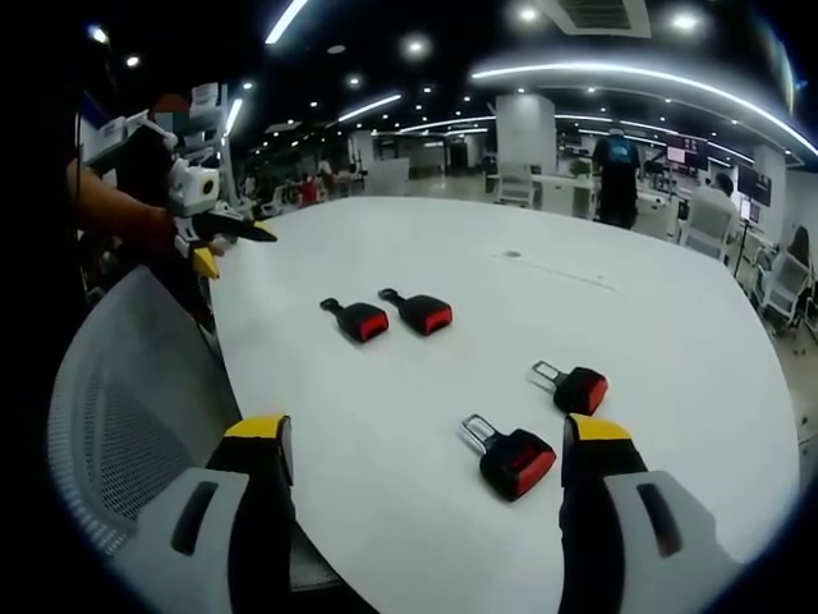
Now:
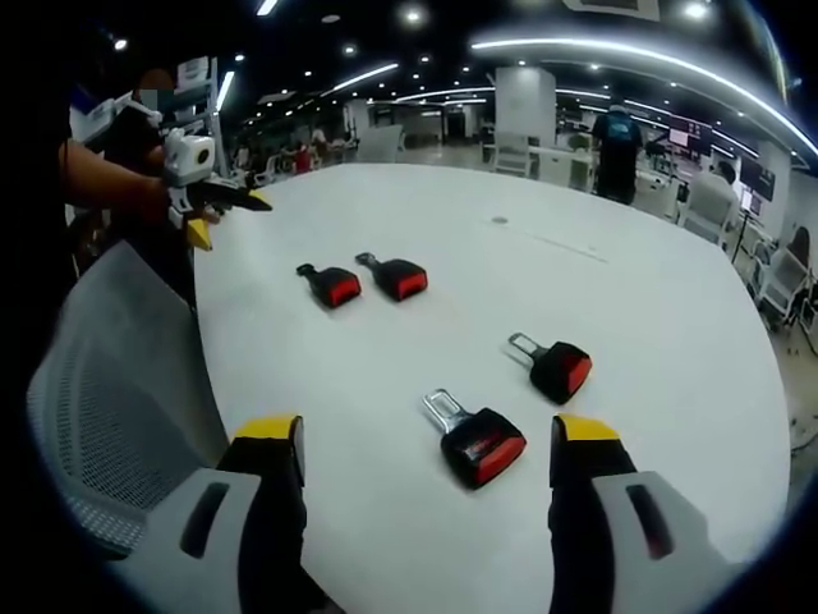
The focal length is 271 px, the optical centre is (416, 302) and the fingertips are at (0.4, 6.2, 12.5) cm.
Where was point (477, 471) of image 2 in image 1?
[514, 484]
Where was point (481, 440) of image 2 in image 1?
[516, 457]
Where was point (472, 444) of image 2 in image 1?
[507, 461]
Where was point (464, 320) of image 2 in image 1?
[489, 351]
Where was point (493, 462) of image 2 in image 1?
[528, 475]
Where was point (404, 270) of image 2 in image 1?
[430, 306]
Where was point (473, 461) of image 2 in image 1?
[509, 476]
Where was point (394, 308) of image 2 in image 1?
[421, 342]
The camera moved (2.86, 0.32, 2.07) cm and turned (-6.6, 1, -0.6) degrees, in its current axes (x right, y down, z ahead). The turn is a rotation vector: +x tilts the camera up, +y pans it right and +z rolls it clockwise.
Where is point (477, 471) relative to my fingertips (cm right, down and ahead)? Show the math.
Same point in image 1: (514, 484)
Lens distortion: too large to triangulate
Depth ≈ 15.0 cm
Right of the camera ≈ 4.0 cm
Down from the camera ≈ 11.1 cm
Offset = (right, down, depth) − fingertips = (4.0, 11.1, 15.0) − (0.4, 6.2, 12.5) = (3.6, 4.9, 2.5) cm
Is that point where the fingertips would close? no
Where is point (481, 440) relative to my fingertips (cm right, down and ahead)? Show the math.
Same point in image 1: (516, 457)
Lens distortion: too large to triangulate
Depth ≈ 16.5 cm
Right of the camera ≈ 4.4 cm
Down from the camera ≈ 9.5 cm
Offset = (right, down, depth) − fingertips = (4.4, 9.5, 16.5) − (0.4, 6.2, 12.5) = (4.0, 3.3, 4.0) cm
Is that point where the fingertips would close? no
